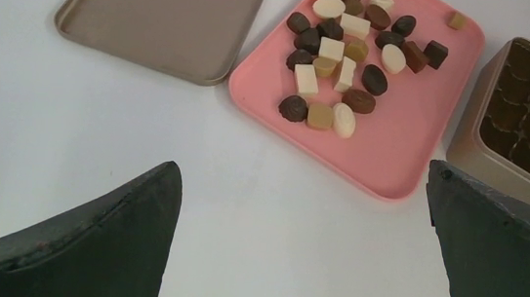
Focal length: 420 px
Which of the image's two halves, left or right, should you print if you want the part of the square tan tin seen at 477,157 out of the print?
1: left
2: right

1

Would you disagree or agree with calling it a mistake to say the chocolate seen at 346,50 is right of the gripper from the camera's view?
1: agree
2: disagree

2

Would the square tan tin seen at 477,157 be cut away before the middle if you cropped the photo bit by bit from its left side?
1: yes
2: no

2

